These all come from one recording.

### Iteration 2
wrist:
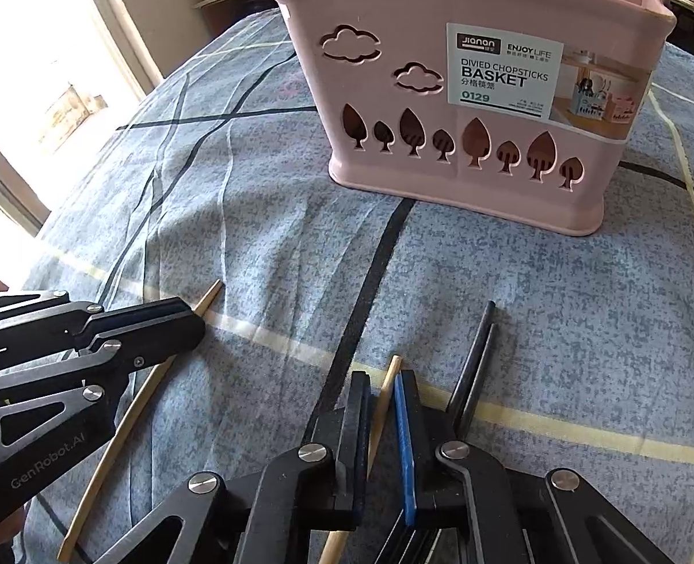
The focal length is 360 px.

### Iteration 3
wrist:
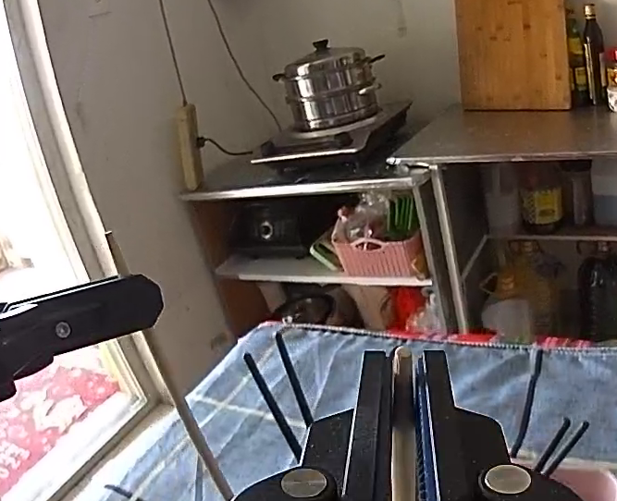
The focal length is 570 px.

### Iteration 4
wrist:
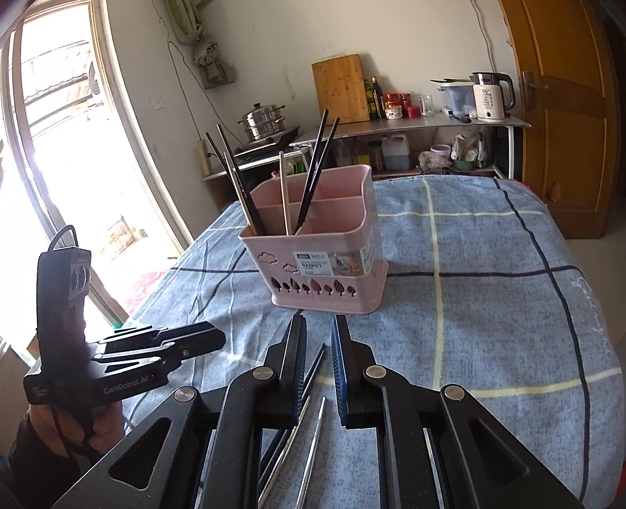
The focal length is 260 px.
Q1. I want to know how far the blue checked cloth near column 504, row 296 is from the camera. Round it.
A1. about 0.22 m

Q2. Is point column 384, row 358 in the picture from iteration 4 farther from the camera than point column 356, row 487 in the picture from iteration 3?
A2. yep

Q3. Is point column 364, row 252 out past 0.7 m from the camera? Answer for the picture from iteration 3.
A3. yep

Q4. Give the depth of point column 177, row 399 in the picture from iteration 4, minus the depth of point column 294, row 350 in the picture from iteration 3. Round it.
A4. -0.61 m

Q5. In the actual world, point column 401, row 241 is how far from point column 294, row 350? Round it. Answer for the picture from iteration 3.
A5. about 0.71 m

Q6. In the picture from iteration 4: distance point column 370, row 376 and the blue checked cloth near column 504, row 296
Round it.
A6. about 0.25 m

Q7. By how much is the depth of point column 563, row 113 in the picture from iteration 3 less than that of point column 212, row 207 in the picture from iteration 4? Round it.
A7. 0.25 m

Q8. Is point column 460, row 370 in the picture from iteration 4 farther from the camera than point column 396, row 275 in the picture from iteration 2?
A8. yep

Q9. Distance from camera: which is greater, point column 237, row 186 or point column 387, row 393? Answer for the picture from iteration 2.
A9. point column 237, row 186

